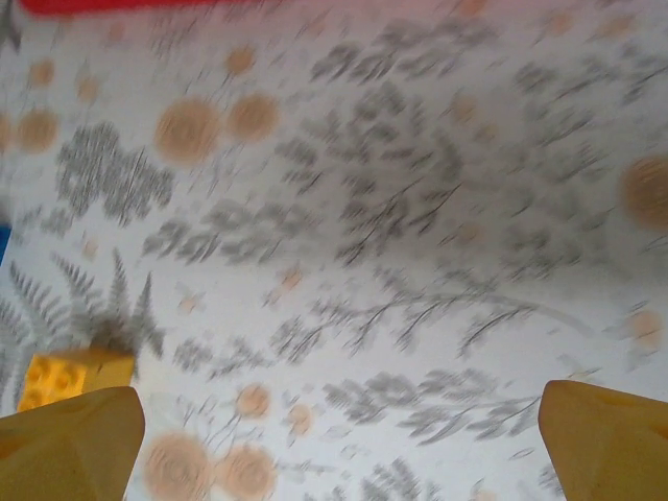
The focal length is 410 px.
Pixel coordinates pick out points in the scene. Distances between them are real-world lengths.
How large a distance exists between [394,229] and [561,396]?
0.462 feet

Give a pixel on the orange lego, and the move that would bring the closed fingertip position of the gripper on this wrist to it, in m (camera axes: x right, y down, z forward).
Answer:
(53, 384), offset (-0.139, 0.030, 0.103)

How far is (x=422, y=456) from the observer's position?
0.204 metres

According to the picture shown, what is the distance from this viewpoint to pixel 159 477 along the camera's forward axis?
22.4 cm

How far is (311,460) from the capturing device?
0.695 feet

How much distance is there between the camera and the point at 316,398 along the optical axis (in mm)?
215

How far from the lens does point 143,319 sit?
0.775 ft

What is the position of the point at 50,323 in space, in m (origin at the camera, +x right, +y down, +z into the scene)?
(-0.175, 0.044, 0.246)

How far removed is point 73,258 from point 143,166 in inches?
2.80

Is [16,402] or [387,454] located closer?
[387,454]

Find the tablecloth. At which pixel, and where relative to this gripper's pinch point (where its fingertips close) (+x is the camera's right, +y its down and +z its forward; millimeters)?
(398, 209), offset (32, -58, 127)

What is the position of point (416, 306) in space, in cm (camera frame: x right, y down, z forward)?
(4.2, 2.9, 21.3)

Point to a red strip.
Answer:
[125,4]

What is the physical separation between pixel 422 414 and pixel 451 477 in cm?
3.3

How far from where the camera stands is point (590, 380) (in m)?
0.196

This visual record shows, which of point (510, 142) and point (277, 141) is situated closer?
point (510, 142)

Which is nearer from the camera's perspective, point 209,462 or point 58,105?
point 209,462

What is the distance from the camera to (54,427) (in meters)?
0.071

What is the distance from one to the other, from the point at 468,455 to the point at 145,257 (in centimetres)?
20.7

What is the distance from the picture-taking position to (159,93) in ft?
0.827
